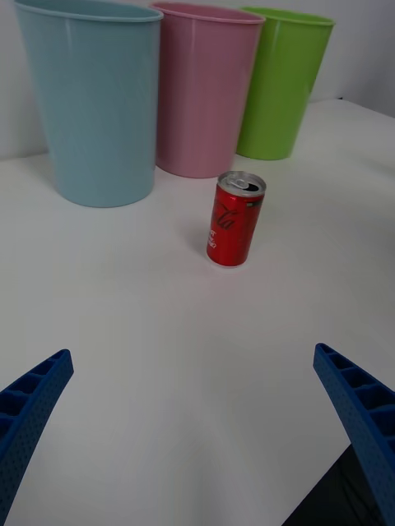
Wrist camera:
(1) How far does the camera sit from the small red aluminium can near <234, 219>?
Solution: 34.4 cm
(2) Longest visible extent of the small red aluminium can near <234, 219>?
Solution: 11.1 cm
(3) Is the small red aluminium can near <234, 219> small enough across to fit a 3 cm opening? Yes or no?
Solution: no
